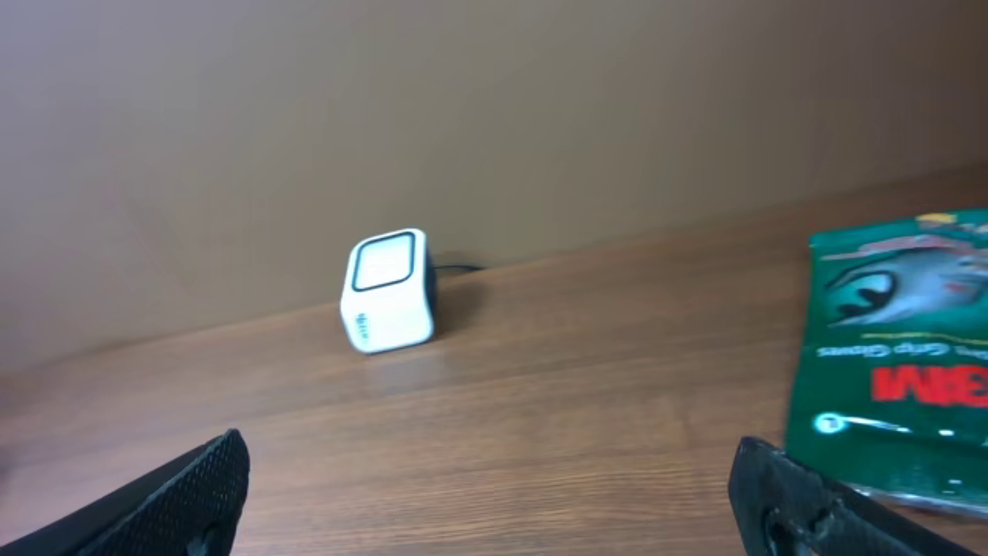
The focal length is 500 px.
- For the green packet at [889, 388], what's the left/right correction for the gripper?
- 9.3 in to the right, roughly.
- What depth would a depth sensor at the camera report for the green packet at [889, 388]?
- Somewhere near 11.6 in.
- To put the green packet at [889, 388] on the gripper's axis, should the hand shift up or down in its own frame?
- The gripper should go down.
